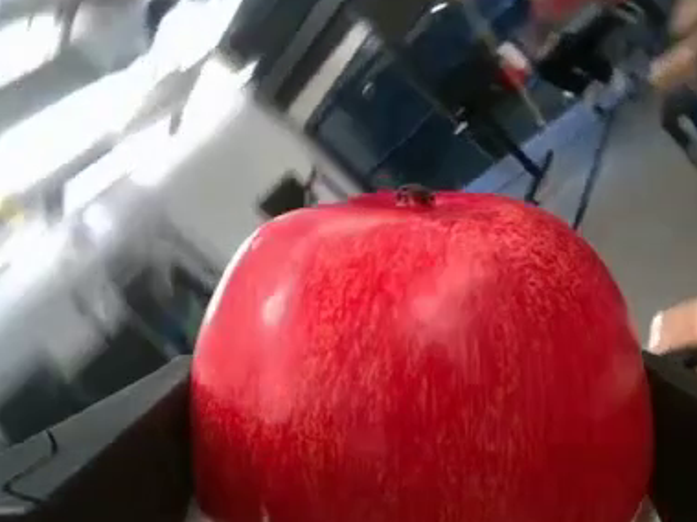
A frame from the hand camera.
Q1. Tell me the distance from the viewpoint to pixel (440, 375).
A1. 7.1 centimetres

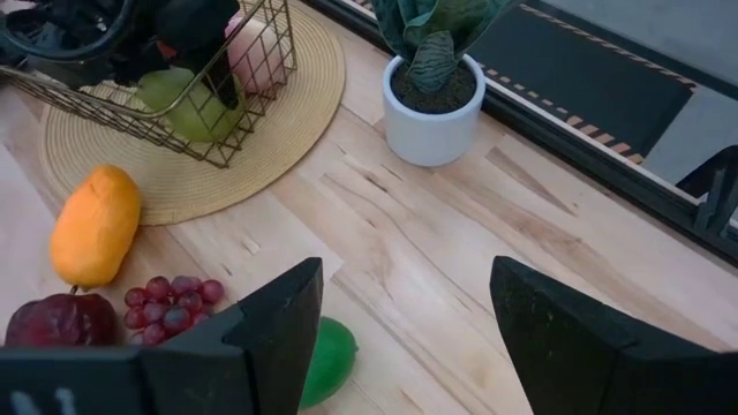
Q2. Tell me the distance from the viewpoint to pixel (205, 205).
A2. 38.1 centimetres

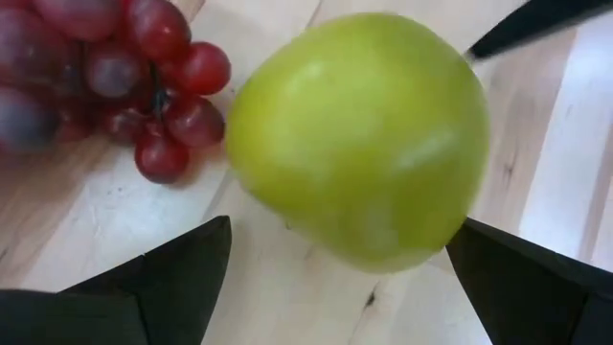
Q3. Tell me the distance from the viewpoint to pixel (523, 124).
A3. 16.0 centimetres

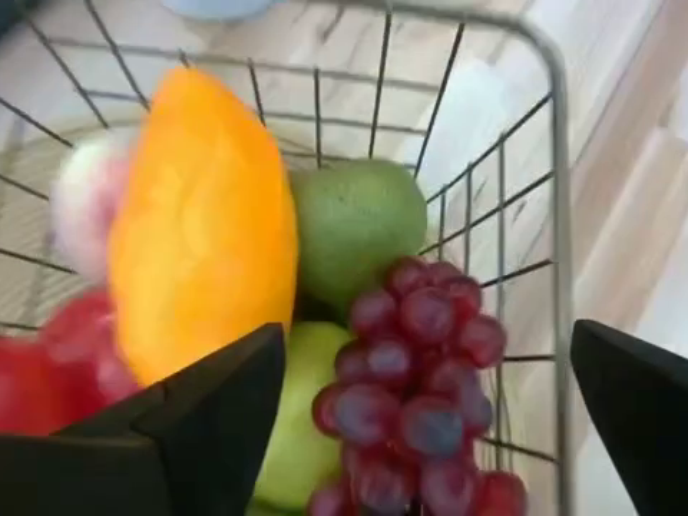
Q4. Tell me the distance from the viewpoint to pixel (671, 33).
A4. 30.0 centimetres

